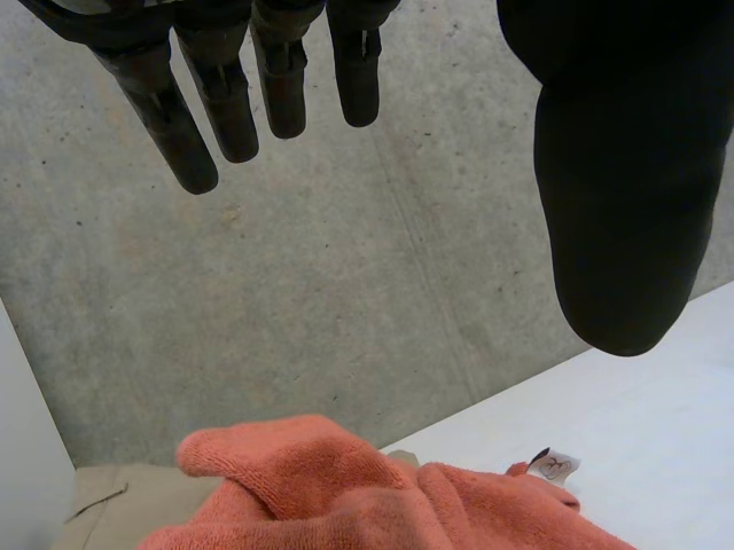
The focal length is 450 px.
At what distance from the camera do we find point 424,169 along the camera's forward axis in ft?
2.319

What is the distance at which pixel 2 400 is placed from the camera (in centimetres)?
53.1

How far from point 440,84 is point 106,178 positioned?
51.8cm

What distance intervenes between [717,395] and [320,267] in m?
0.508

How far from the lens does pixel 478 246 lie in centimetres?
72.2

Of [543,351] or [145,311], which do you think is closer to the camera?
[145,311]

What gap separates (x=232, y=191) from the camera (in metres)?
0.653

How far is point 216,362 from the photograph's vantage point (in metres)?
0.647

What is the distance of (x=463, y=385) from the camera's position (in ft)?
2.343

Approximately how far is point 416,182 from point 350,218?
0.394 ft

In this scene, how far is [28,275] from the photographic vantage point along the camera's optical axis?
60.4 cm

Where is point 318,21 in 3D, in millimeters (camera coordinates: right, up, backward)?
(-76, 393, -680)

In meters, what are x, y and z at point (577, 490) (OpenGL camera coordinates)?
(0.196, -0.199, -0.419)

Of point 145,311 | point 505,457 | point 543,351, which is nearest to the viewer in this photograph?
point 505,457

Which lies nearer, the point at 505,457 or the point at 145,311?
the point at 505,457

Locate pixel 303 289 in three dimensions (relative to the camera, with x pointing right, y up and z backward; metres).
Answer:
(-0.096, -0.016, -0.671)

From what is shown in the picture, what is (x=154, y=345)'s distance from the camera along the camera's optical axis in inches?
24.89

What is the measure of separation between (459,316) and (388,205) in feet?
0.682

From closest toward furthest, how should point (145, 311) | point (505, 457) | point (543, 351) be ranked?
point (505, 457) < point (145, 311) < point (543, 351)

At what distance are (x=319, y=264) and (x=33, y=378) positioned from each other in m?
0.411

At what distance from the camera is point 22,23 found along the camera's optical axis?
0.604 m

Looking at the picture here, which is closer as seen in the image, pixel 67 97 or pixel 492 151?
pixel 67 97

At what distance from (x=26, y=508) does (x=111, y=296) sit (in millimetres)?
265
